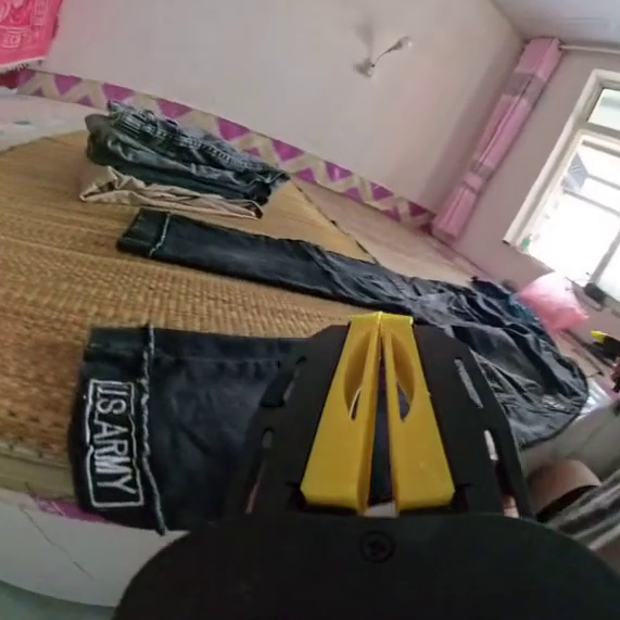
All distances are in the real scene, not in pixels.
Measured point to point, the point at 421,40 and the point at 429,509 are 2.679 m apart.
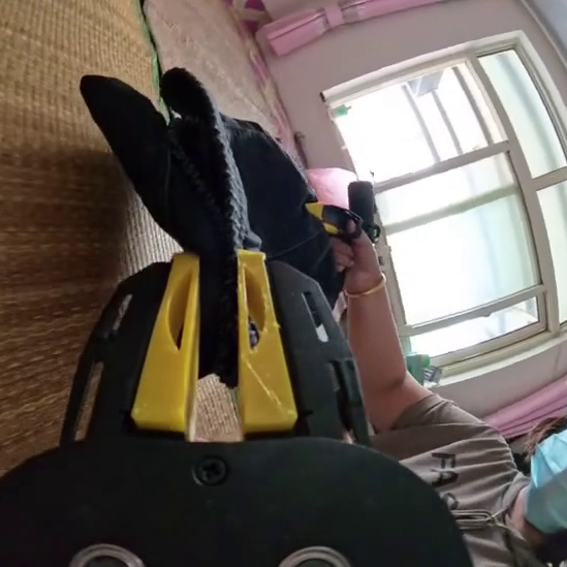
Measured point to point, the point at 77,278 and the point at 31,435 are 0.120 m apart.
